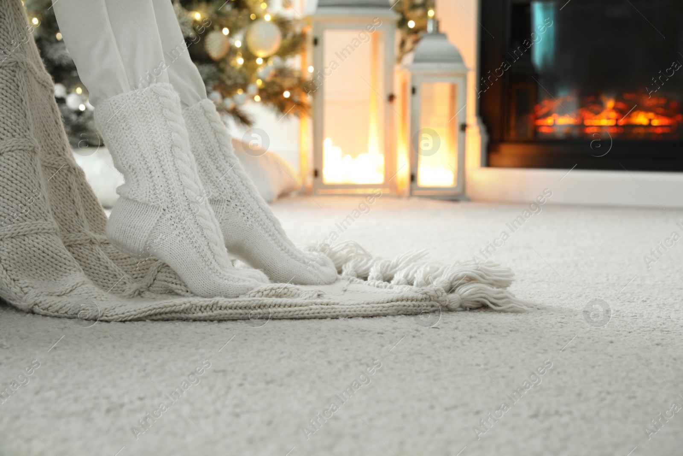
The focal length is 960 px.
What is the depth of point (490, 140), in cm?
264.9
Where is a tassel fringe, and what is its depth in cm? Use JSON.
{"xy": [430, 275], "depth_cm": 119.5}
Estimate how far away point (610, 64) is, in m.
2.479
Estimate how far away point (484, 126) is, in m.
2.642
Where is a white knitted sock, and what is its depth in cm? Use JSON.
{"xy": [164, 194], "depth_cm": 108.7}
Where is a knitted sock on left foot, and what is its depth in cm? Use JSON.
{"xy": [247, 206], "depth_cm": 119.2}
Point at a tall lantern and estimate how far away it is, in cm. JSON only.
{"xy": [438, 117], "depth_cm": 242.4}
